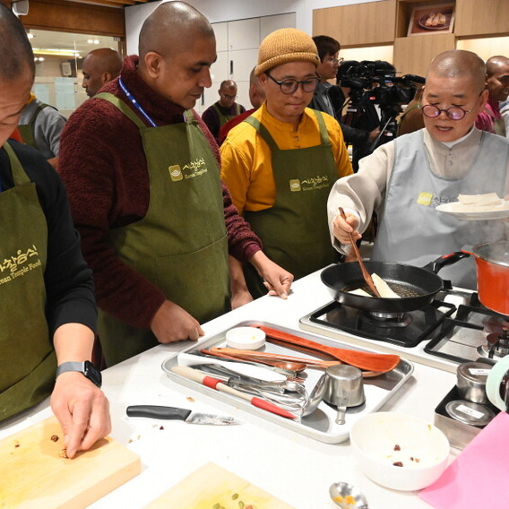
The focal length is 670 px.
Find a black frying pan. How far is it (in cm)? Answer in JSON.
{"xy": [395, 277], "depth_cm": 189.2}
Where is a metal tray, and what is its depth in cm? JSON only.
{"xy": [324, 411], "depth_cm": 130.8}
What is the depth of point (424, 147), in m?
2.24
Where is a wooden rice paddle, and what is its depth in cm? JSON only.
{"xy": [340, 353], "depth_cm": 148.3}
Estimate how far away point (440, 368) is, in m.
1.48
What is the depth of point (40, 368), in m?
1.35
